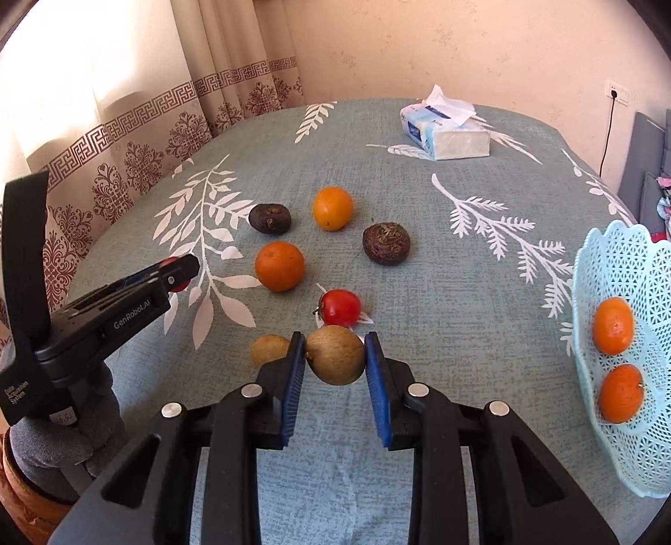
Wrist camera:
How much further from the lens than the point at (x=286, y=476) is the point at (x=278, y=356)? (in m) Approximately 0.039m.
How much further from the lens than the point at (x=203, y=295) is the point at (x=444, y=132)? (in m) Approximately 0.065m.
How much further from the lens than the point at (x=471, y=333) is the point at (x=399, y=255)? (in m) Approximately 0.042m.
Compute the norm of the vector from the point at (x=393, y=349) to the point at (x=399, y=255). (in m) Approximately 0.074m.
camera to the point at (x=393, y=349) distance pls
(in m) Approximately 0.164m.
